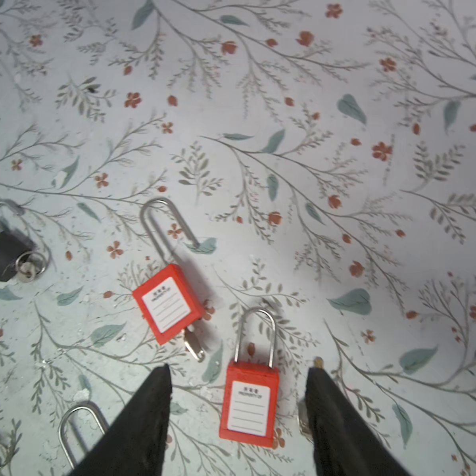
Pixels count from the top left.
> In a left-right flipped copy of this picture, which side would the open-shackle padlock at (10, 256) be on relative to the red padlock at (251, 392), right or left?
Right
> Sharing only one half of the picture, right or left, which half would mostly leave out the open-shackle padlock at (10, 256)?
Right
